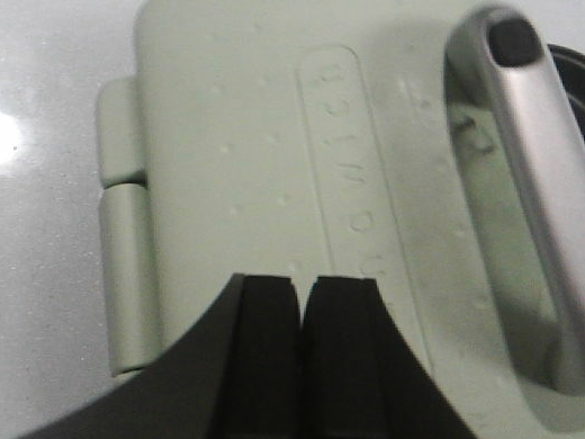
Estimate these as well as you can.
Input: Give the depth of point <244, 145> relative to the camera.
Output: The depth of point <244, 145> is 23.3 cm.
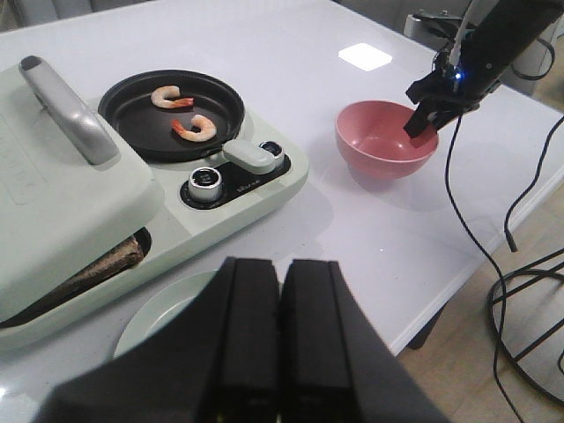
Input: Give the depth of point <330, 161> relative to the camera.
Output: The depth of point <330, 161> is 60.0 cm.
